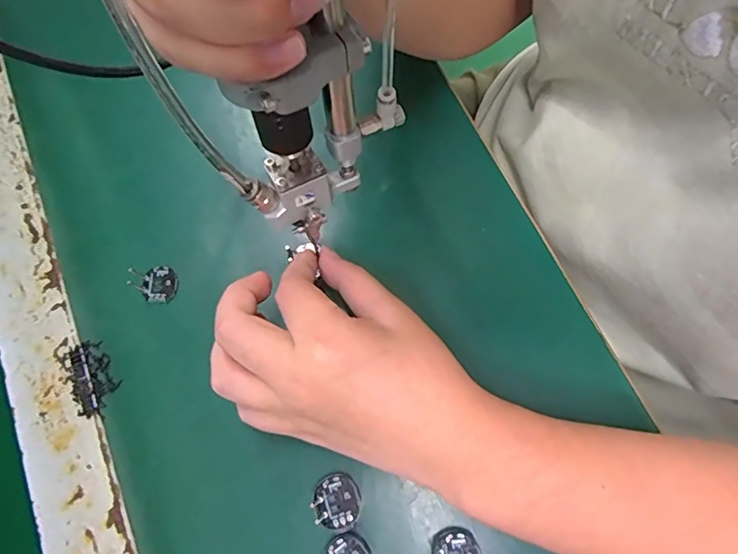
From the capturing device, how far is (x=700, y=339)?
267 mm

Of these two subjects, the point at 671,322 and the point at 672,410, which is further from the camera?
the point at 672,410

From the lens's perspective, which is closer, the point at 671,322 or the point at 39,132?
the point at 671,322

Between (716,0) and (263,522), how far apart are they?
33.5cm

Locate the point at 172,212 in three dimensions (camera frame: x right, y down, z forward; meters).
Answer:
(-0.132, -0.044, 0.337)

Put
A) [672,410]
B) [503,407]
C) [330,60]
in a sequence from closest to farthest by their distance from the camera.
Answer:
[330,60], [503,407], [672,410]

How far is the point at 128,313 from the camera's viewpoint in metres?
0.319

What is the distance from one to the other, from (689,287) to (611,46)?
0.451ft

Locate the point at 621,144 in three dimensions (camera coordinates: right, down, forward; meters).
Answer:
(0.159, -0.083, 0.314)

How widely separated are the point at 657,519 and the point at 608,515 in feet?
0.068

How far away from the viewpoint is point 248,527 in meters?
0.283

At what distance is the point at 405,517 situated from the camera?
0.922ft

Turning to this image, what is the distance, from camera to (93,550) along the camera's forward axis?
279mm

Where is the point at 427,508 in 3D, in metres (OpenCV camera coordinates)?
(0.033, 0.131, 0.282)

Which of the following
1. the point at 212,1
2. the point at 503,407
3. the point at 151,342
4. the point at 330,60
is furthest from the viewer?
the point at 151,342

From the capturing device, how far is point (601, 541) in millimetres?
224

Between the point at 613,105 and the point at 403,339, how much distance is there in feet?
0.662

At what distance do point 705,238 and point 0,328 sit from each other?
41.4cm

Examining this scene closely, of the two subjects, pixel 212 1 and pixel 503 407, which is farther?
pixel 503 407

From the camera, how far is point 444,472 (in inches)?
9.39

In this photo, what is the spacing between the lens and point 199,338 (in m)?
0.324

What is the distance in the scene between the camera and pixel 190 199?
1.114 feet
